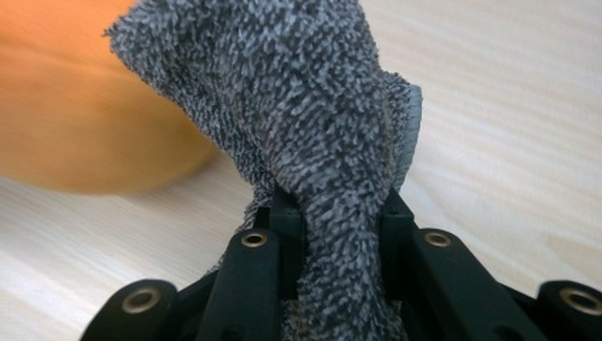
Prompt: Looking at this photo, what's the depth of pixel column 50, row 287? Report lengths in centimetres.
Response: 15.7 centimetres

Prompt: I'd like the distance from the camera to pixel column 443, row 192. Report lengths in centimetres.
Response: 17.5 centimetres

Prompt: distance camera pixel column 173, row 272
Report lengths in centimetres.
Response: 16.0 centimetres

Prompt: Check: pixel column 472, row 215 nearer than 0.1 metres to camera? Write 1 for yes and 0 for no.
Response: 0

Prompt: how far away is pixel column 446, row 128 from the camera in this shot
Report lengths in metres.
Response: 0.189 metres

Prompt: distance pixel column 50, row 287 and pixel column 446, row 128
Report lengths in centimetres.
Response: 23.6 centimetres

